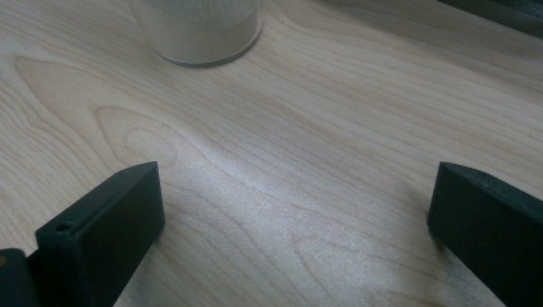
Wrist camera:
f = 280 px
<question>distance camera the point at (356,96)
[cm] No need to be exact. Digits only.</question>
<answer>11</answer>
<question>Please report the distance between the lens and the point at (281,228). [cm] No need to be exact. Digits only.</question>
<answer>9</answer>
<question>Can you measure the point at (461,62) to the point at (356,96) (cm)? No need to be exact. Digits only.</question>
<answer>5</answer>
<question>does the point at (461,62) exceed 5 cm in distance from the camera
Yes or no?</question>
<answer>yes</answer>
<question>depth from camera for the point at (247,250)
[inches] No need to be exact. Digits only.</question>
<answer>3</answer>
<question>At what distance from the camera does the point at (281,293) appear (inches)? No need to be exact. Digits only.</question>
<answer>3</answer>
